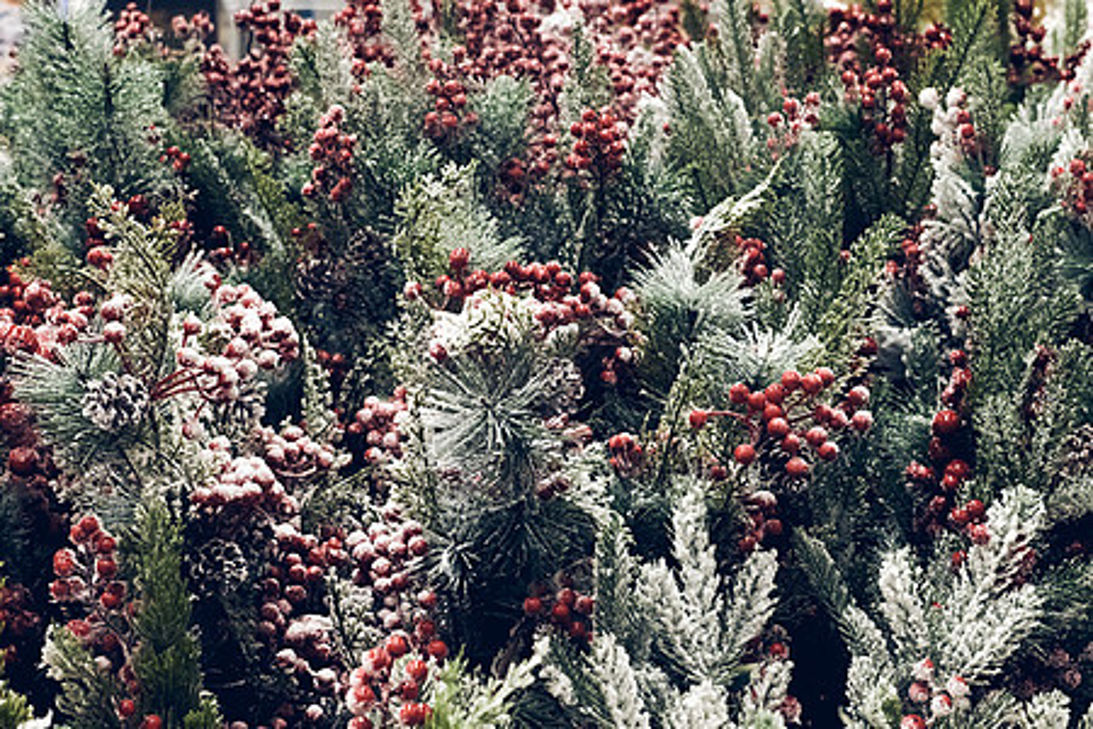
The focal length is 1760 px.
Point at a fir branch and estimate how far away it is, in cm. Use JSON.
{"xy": [163, 620], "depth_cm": 134.7}
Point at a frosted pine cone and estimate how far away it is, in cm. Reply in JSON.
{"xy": [115, 402], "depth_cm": 142.4}
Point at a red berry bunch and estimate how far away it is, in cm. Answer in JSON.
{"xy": [950, 460], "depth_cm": 156.2}
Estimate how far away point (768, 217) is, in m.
1.770
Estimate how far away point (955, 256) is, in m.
1.796
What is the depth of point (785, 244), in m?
1.729
